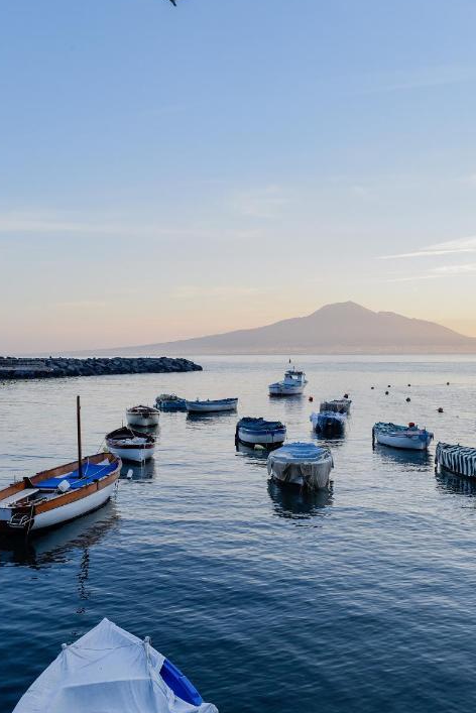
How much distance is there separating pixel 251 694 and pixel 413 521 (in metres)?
19.7

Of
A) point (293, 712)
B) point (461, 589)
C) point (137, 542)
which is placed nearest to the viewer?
point (293, 712)

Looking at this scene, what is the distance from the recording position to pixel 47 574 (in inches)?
1005

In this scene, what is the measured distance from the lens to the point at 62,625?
20342 millimetres

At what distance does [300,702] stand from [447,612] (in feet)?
25.7

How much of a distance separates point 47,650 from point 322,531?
16.5 meters

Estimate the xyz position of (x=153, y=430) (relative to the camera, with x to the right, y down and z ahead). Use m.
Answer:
(-9.67, 8.65, 71.55)

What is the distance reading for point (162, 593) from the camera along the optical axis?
2292 cm

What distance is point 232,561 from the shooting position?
87.0ft

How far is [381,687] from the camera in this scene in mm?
16221

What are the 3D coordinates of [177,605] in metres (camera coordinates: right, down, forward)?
(-2.14, 8.91, 21.73)

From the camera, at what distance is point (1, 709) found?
1538 cm

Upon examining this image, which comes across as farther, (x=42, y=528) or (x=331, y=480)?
(x=331, y=480)

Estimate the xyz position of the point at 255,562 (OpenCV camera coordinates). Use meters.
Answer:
(0.76, 8.98, 26.45)

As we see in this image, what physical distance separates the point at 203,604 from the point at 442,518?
58.5ft

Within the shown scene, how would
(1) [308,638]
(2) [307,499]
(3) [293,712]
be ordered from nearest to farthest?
1. (3) [293,712]
2. (1) [308,638]
3. (2) [307,499]

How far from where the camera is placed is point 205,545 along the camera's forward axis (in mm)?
28804

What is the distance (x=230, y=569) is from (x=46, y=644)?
8609 millimetres

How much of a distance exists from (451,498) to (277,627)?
916 inches

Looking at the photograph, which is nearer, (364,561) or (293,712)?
(293,712)

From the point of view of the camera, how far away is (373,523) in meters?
32.7

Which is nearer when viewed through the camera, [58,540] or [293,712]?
[293,712]

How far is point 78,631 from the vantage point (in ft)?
65.0
